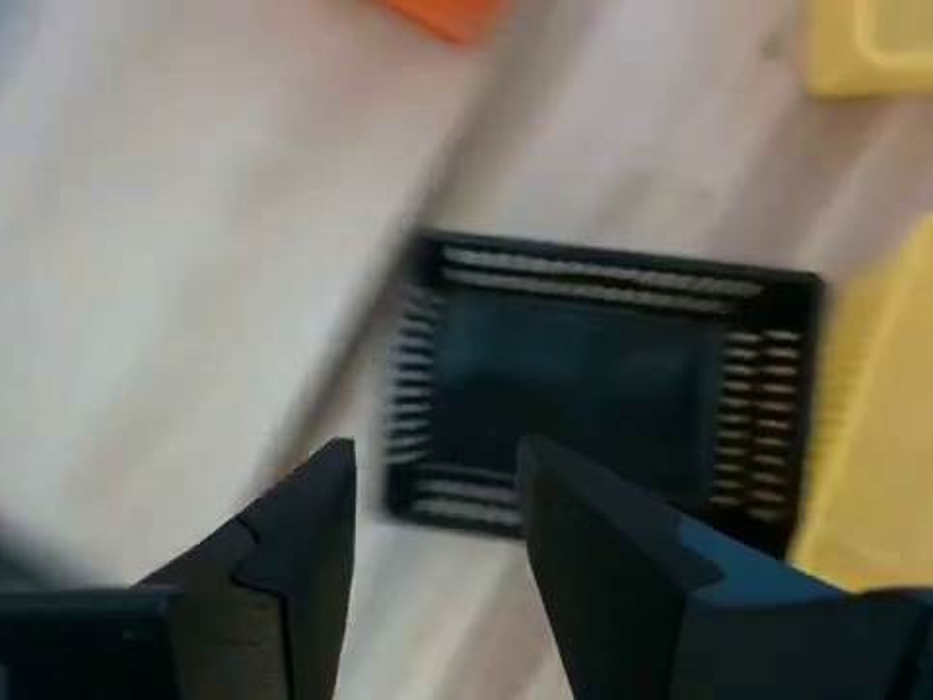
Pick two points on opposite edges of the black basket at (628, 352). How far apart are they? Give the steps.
Real span: about 15.9 cm
Opposite edges: (395, 375), (808, 421)
Apparent span = sqrt((808 - 395)^2 + (421 - 375)^2) = 416 px
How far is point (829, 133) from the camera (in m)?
0.28
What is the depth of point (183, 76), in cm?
27.0
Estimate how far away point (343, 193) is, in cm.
26.2
